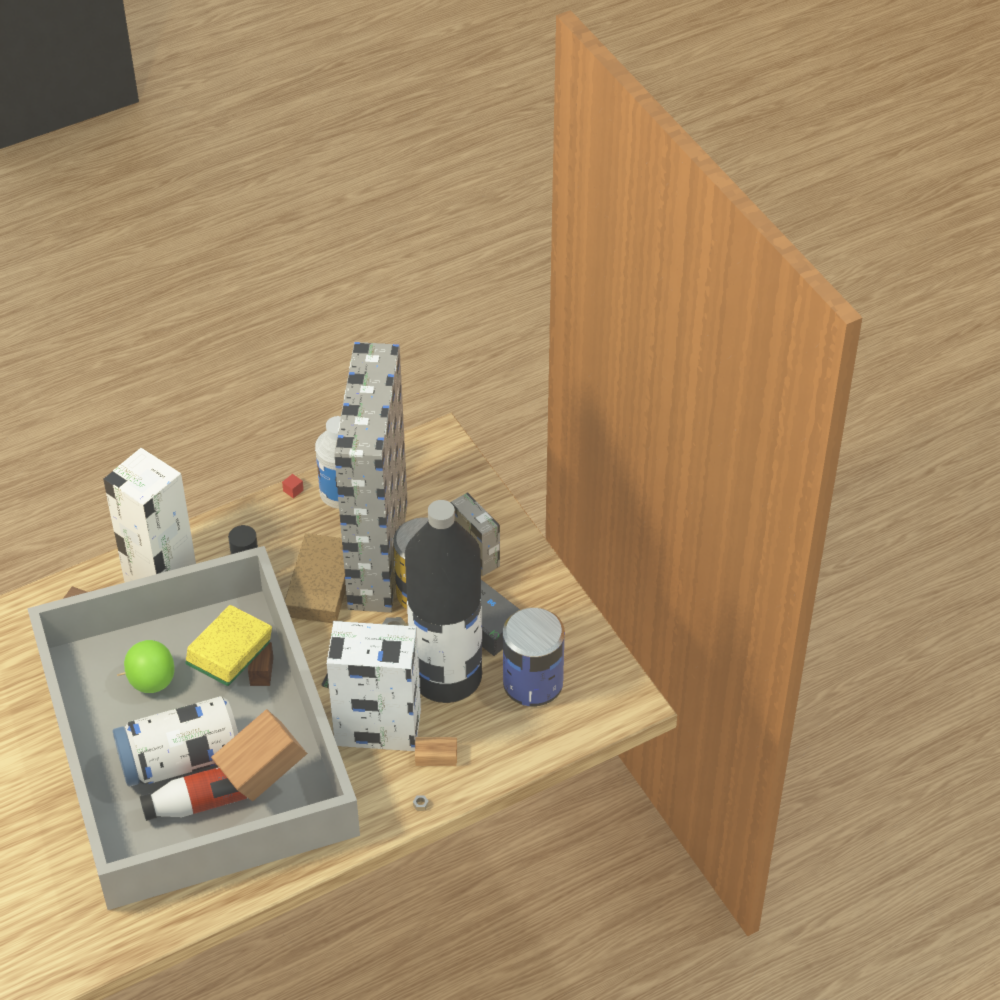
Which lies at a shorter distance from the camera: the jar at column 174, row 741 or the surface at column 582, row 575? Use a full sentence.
In the comparison between the jar at column 174, row 741 and the surface at column 582, row 575, the closer to the camera is the jar at column 174, row 741.
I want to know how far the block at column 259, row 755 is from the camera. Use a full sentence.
The estimated depth of the block at column 259, row 755 from the camera is 2.53 meters.
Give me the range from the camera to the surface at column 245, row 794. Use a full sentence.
Seen from the camera, the surface at column 245, row 794 lies at a depth of 2.54 meters.
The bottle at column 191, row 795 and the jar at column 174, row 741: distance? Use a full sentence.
The distance from the bottle at column 191, row 795 to the jar at column 174, row 741 is 0.07 meters.
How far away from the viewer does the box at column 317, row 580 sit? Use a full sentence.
The camera is separated from the box at column 317, row 580 by 2.81 meters.
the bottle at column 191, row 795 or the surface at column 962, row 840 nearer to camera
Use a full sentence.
Checking the bottle at column 191, row 795 against the surface at column 962, row 840, the one with less depth is the bottle at column 191, row 795.
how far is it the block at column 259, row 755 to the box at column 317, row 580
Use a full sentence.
The Euclidean distance from the block at column 259, row 755 to the box at column 317, row 580 measures 0.34 meters.
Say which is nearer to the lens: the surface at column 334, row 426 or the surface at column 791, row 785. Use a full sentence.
Between the surface at column 334, row 426 and the surface at column 791, row 785, the one that comes first in depth is the surface at column 334, row 426.
